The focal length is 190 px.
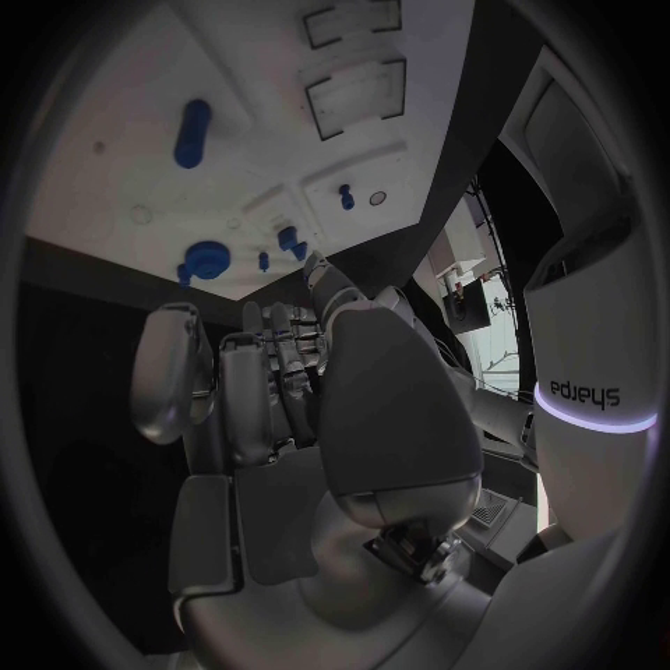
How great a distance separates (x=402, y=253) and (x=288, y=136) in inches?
14.15

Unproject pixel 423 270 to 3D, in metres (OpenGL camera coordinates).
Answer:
(0.850, 0.465, -1.551)

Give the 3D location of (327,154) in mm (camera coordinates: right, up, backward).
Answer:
(-2, 131, -142)

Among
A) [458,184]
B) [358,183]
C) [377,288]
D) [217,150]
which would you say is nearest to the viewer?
[217,150]

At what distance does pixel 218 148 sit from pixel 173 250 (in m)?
0.134

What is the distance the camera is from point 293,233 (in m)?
0.219

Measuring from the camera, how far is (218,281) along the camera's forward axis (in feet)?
0.922

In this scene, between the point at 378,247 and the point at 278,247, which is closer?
the point at 278,247

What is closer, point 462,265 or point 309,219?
point 309,219

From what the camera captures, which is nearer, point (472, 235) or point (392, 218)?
point (392, 218)

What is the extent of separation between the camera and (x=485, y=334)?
3062 millimetres

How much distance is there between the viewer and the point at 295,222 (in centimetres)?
21.6

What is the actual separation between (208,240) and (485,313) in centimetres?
195.1

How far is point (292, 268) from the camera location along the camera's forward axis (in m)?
0.331

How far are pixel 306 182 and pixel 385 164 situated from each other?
8.4 cm

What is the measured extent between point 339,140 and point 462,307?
1924 millimetres

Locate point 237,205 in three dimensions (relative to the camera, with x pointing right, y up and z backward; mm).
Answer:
(-94, 105, -163)

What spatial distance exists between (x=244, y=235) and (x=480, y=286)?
1.905m

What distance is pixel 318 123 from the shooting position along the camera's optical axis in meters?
0.099

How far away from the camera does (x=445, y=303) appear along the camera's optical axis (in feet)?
5.554

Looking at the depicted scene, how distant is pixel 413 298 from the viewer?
1.418 meters

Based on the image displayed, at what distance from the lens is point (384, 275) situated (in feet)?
1.736

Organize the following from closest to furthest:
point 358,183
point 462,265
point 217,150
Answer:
1. point 217,150
2. point 358,183
3. point 462,265
